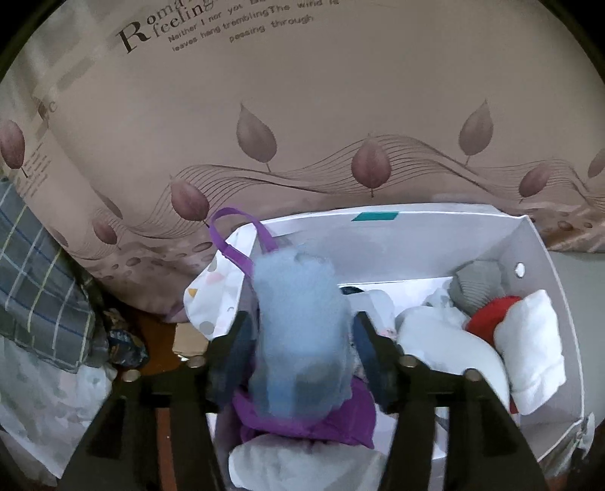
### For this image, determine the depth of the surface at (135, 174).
The depth is 10.8 inches.

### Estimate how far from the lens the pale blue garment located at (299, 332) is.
Around 3.6 inches.

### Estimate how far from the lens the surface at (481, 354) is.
That's 5.2 inches.

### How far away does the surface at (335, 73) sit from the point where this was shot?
The camera is 7.2 inches from the surface at (335, 73).

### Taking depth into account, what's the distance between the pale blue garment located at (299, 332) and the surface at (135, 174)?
Just about 13.8 inches.

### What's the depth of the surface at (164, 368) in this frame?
Approximately 28.2 inches.

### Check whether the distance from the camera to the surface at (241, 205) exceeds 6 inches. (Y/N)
Y.

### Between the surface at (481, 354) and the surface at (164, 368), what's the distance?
Estimated: 37.8 inches.

